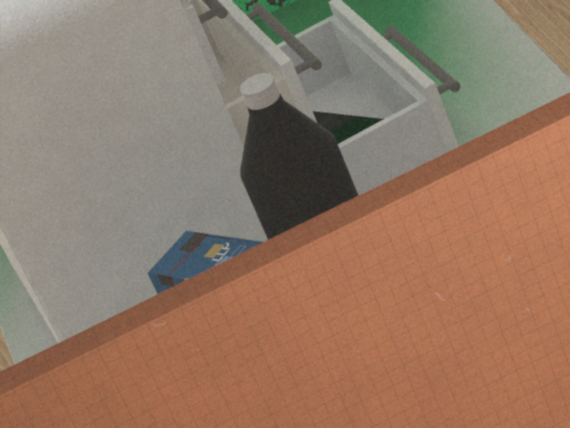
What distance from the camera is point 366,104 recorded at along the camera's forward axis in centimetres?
236.7

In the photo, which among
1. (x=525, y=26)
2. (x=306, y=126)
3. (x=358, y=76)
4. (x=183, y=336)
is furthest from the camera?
(x=525, y=26)

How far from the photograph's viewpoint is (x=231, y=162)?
212.8cm

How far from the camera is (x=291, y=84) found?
6.989ft

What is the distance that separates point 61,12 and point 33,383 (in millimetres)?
903

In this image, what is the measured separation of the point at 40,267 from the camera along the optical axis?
2.100m

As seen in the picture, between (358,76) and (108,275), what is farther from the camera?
(358,76)

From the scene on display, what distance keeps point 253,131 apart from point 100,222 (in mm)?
283

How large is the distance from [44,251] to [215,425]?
3.063ft

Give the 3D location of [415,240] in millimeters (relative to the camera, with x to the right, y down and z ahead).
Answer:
(68, 14, 1167)

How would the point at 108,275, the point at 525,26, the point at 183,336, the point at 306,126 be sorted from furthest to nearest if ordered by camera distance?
1. the point at 525,26
2. the point at 108,275
3. the point at 306,126
4. the point at 183,336

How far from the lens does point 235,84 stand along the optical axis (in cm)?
229.4

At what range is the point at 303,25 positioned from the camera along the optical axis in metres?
2.578

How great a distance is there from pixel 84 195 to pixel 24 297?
26.9 cm

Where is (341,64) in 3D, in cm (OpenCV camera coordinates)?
(6.2, -16.2, 242.3)

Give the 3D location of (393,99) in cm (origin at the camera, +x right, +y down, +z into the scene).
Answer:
(11.2, -11.8, 230.3)

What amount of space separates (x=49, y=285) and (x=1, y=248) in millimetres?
315

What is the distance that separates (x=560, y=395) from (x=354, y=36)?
3.760 ft

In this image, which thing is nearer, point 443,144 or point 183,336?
point 183,336

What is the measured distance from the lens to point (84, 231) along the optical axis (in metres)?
2.101

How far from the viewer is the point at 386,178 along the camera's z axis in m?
2.218

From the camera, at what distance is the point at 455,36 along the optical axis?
2.440 meters
